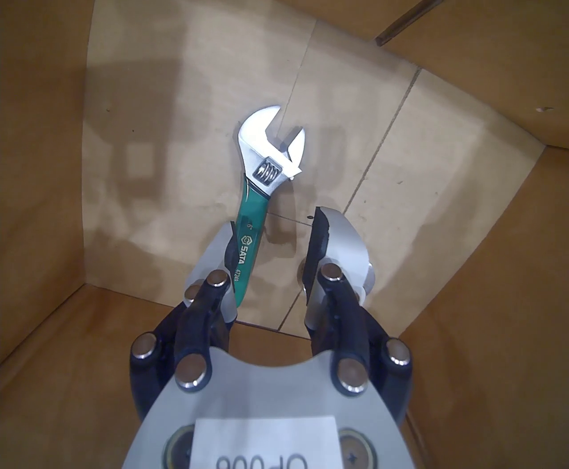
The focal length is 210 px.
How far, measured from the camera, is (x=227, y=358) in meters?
0.06

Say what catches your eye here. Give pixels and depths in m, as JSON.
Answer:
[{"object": "green-handled wrench", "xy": [260, 177], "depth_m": 0.131}]

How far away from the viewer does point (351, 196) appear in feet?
0.47

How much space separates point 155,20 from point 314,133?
103 millimetres

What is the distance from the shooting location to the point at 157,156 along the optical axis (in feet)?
0.44

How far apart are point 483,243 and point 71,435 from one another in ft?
0.94

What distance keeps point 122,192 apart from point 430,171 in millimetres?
206

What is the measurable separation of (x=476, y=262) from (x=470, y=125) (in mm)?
103

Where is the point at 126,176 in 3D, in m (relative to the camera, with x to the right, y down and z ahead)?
(-0.099, -0.032, 0.138)

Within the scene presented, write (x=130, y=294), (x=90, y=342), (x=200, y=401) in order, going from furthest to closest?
1. (x=130, y=294)
2. (x=90, y=342)
3. (x=200, y=401)

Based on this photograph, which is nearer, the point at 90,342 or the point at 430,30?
the point at 430,30

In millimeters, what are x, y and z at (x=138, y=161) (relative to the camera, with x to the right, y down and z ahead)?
(-88, -41, 134)

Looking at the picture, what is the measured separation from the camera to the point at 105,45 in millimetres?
107

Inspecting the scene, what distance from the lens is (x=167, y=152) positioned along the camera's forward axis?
13.2cm

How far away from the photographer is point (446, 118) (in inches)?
4.80

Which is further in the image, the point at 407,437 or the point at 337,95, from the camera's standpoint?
the point at 407,437

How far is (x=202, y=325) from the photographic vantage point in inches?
2.72

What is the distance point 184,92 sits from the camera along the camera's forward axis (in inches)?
4.65
